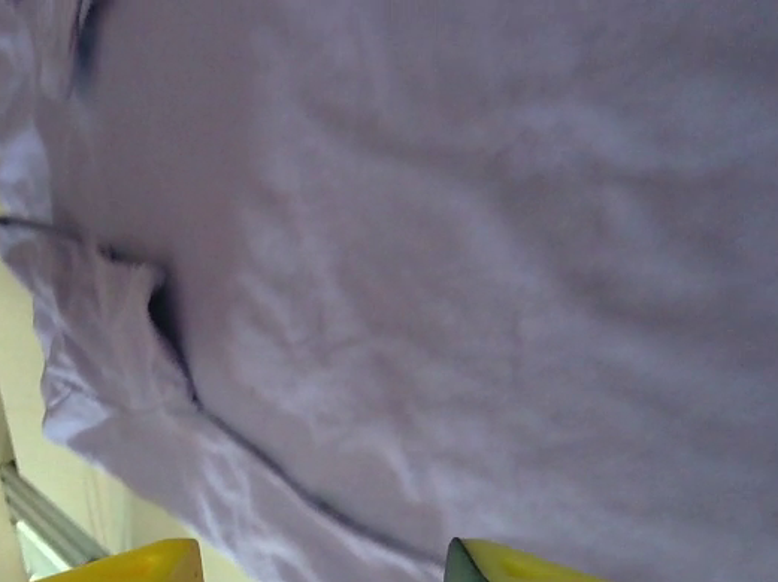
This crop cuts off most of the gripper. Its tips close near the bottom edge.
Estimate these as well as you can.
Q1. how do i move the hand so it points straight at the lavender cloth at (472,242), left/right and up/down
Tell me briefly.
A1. That's 47 millimetres to the right and 20 millimetres up.

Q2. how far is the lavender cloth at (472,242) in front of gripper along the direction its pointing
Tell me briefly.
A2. Around 118 millimetres to go.

